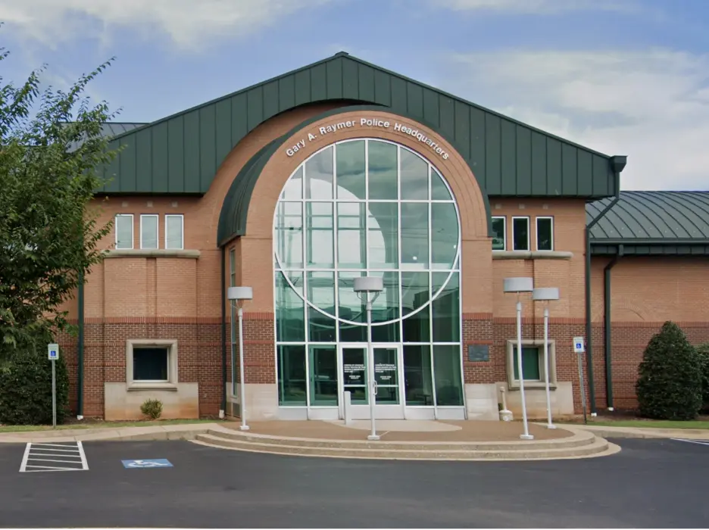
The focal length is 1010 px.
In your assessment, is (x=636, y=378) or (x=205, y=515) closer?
(x=205, y=515)

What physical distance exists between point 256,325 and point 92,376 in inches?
218

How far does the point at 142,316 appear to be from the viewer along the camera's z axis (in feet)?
96.7

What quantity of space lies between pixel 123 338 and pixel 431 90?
11810 mm

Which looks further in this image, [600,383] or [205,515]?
[600,383]

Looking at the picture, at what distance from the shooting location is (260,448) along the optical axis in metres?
21.9

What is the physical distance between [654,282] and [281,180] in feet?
45.6

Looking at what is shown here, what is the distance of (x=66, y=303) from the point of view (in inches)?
1173

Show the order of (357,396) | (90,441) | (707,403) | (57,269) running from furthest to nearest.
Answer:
1. (707,403)
2. (357,396)
3. (90,441)
4. (57,269)

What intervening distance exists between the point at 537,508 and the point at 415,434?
363 inches

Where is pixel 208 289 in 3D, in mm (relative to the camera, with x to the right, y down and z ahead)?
(-4375, 739, 30312)

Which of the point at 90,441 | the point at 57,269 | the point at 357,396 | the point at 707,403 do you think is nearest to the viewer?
the point at 57,269

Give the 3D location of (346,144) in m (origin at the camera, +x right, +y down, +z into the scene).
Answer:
(-0.22, -3.39, 28.52)

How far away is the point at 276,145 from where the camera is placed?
28.1 metres

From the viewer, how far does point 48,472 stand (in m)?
17.8

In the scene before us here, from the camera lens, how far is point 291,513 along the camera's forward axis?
44.7ft

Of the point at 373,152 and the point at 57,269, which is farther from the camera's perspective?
the point at 373,152

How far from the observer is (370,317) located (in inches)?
901

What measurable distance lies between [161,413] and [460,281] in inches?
372

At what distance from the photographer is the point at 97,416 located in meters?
29.3

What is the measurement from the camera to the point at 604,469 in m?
19.3

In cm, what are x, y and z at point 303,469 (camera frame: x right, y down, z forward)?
(-93, 375, 1847)

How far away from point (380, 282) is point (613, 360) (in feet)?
43.0
